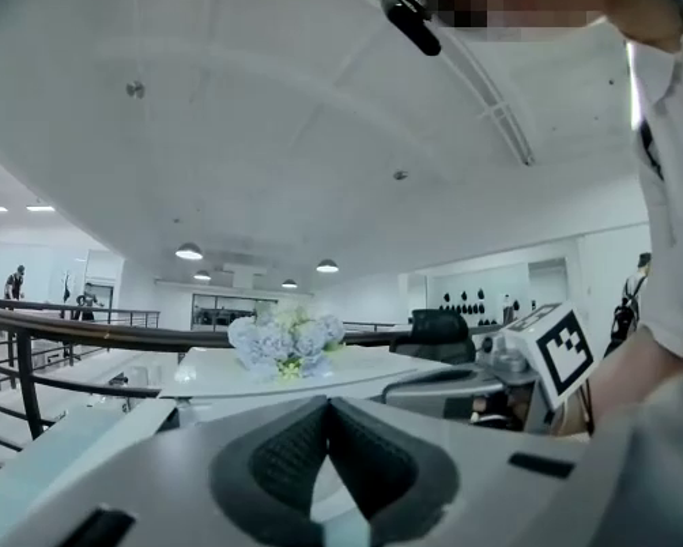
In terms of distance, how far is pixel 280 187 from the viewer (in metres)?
3.985

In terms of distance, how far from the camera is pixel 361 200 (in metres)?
4.516

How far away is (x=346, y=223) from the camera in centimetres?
541.4

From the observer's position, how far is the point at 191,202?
382.5 centimetres

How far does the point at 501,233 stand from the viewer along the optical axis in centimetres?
310.2

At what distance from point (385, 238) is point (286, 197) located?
2599 millimetres

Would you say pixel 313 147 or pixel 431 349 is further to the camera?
pixel 313 147

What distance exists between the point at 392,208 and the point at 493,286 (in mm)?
3267

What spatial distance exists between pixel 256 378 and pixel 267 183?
4299 mm

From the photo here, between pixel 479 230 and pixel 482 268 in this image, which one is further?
pixel 482 268

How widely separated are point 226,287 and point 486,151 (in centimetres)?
789.3

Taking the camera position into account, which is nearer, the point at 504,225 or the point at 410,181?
the point at 504,225

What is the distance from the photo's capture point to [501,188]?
10.048 ft

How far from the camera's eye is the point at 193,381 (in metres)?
0.190

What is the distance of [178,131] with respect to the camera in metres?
2.250

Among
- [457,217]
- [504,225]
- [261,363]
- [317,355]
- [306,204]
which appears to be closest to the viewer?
[261,363]

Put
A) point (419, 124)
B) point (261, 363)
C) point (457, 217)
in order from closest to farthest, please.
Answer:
1. point (261, 363)
2. point (419, 124)
3. point (457, 217)

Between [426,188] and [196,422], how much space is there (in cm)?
470.8

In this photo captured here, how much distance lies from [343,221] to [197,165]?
11.469ft

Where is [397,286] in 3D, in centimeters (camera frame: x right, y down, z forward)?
(151.9, 33.5, 541.3)

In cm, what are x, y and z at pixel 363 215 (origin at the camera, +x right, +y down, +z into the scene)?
(56.3, -145.3, 508.1)

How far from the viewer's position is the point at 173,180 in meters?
3.127

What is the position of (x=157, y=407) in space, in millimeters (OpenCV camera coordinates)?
(-158, 111, 115)
